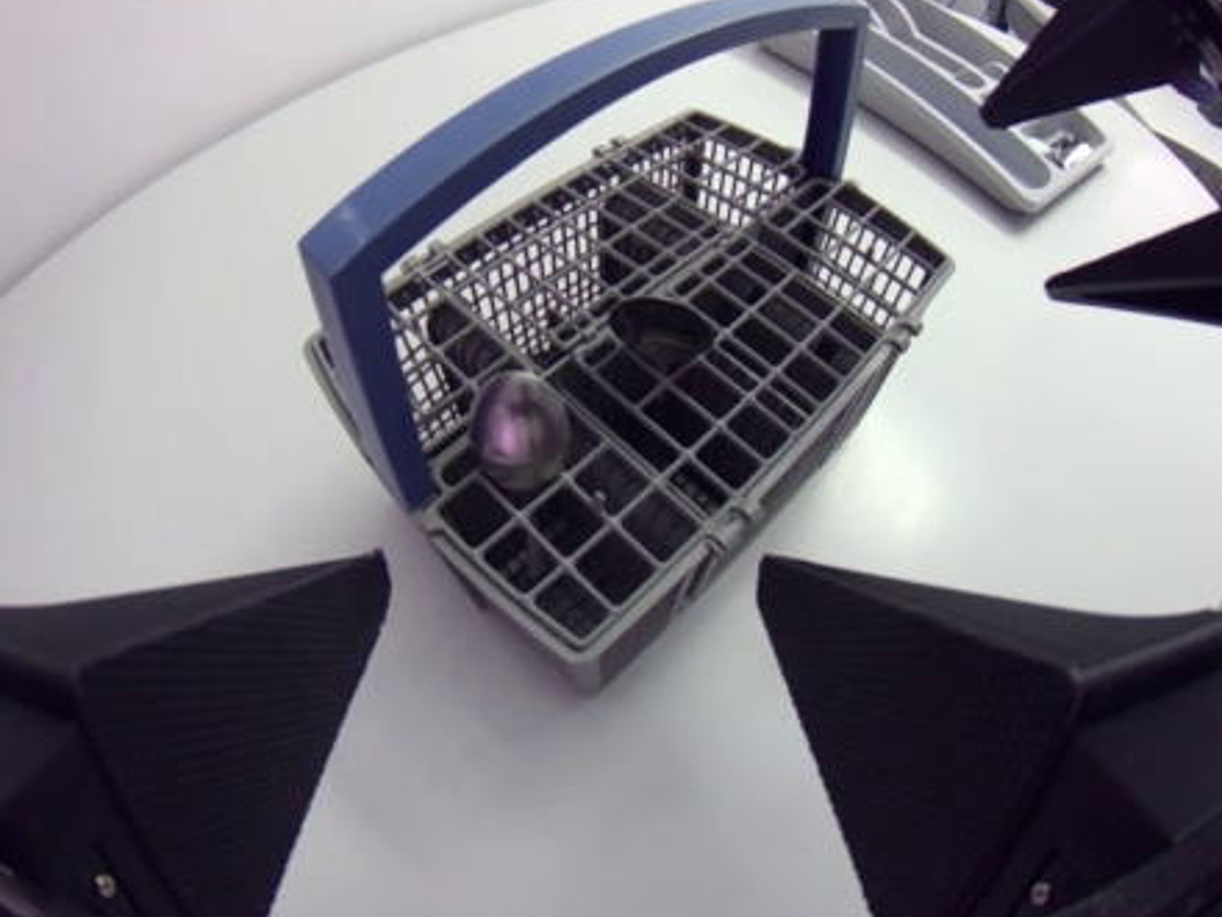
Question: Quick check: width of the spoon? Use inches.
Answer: 1.0 inches

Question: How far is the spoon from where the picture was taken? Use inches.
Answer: 6.4 inches

